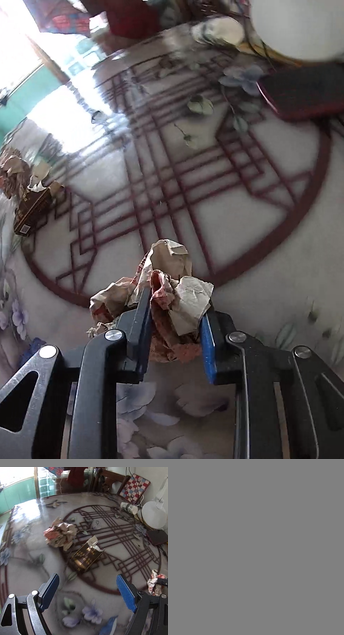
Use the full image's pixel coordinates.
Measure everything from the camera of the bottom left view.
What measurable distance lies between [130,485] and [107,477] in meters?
0.34

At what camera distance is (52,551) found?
0.23 m

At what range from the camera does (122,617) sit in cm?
15.1

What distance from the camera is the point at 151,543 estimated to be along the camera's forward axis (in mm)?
304

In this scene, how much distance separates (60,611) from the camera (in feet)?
0.50

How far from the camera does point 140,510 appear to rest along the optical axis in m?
0.38

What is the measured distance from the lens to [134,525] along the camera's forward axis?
0.36 metres

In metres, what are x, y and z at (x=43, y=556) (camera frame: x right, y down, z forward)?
(-0.111, 0.016, 0.222)

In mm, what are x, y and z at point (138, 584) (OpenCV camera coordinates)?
(155, 97, 202)

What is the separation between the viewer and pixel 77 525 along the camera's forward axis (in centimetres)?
30.4

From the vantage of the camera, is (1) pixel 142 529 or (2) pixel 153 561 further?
(1) pixel 142 529

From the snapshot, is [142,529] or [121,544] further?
[142,529]

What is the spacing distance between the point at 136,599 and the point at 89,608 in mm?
135

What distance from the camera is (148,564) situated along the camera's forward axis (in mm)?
242

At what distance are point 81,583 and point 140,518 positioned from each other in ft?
1.48

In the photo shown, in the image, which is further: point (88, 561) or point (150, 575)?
point (150, 575)

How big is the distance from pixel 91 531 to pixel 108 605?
0.23 m

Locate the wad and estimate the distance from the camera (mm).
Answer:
(154, 584), 171 mm
